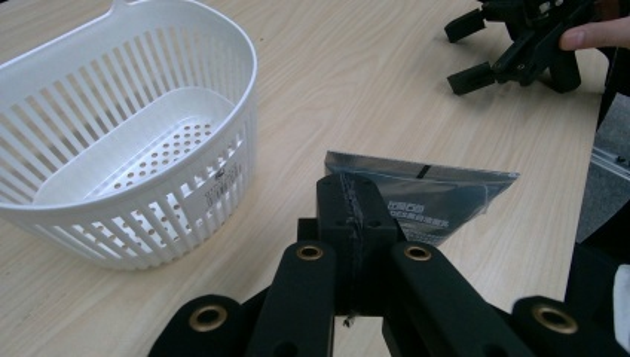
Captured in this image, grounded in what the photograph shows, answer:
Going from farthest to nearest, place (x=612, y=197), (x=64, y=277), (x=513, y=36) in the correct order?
(x=612, y=197) > (x=513, y=36) > (x=64, y=277)

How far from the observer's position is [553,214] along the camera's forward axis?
0.27m

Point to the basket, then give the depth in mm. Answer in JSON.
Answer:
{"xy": [127, 140], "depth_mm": 243}

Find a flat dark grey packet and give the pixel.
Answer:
[437,197]

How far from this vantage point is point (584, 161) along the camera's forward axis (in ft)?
1.01

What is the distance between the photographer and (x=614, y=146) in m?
1.24

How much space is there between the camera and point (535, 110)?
340mm

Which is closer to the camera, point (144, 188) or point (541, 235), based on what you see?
point (144, 188)

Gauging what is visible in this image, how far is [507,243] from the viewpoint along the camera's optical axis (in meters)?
0.25

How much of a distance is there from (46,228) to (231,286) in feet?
0.35

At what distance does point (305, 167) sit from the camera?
0.27m

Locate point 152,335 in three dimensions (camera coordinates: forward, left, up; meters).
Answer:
(0.193, 0.098, -0.094)

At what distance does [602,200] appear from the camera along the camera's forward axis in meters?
1.11

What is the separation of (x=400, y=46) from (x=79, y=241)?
0.36 m

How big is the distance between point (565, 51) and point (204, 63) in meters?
0.33

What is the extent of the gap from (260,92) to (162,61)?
9.8 cm

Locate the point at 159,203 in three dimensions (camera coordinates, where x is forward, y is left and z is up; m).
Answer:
(0.152, 0.073, -0.011)

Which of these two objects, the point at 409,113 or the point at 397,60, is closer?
the point at 409,113

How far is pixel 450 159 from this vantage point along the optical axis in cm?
29.1
